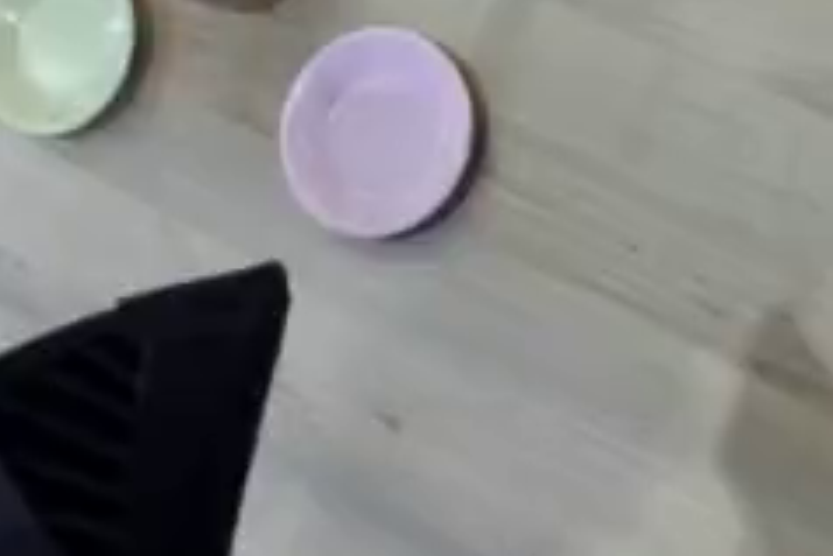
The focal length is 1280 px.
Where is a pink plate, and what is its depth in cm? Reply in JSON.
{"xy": [379, 117], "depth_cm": 48.1}
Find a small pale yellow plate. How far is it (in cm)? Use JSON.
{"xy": [57, 33], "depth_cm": 53.6}
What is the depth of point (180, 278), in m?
0.51
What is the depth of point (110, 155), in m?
0.53
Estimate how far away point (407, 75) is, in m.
0.48
